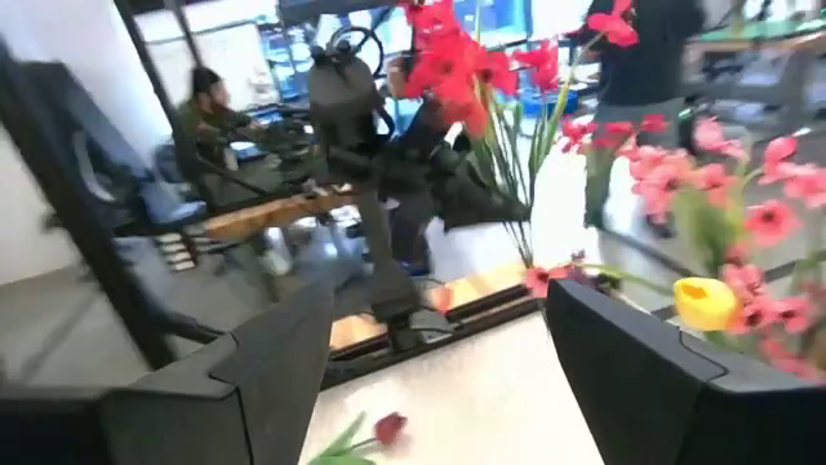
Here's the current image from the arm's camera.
Tell me the sideways distance I'd have to cover to line up with the yellow bud flower at (704, 296). Answer: Maybe 6.8 inches to the right.
Which side of the fingers is the blossom at (772, 221) on, and how far over? Answer: 10.1 inches to the right, roughly.
